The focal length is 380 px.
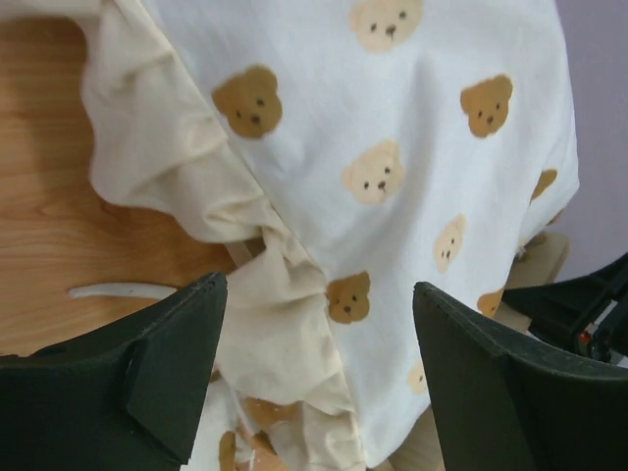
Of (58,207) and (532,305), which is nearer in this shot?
(58,207)

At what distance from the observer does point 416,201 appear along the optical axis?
8.51 inches

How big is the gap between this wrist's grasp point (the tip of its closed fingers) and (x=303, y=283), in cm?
6.3

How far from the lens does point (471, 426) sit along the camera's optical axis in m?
0.090

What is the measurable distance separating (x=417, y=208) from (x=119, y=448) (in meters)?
0.180

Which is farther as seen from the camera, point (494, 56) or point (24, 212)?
point (24, 212)

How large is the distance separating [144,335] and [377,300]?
0.161 m

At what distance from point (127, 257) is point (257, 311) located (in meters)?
0.148

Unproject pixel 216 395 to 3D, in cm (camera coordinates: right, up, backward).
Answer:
(-7.9, -11.9, -29.0)

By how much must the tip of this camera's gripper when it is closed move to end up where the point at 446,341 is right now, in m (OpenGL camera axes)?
(0.037, -0.011, 0.041)

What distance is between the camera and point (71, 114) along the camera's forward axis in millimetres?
286

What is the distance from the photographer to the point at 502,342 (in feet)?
0.283

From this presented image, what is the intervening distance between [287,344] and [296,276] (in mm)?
41

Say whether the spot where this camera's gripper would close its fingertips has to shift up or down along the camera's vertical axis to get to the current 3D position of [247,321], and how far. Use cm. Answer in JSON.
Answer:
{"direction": "down", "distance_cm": 2.8}

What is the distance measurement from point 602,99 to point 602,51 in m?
0.070

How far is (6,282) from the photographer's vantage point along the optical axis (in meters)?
0.255

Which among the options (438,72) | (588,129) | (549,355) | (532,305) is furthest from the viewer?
(588,129)

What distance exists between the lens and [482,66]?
21.8 centimetres

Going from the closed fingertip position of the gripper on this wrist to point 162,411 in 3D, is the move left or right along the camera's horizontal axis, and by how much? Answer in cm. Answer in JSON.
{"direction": "left", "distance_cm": 3.8}

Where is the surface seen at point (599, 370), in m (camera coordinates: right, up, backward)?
(0.049, -0.023, -0.067)

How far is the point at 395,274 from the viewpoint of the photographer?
0.737 ft

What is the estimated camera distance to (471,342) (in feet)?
0.299

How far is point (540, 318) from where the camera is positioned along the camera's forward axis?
36.0cm

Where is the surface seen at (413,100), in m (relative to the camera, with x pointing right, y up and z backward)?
(0.050, 0.074, -0.203)

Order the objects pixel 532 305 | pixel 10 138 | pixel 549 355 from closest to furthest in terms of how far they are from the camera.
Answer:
pixel 549 355 → pixel 10 138 → pixel 532 305

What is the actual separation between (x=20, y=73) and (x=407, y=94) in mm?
272

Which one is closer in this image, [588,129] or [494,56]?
[494,56]
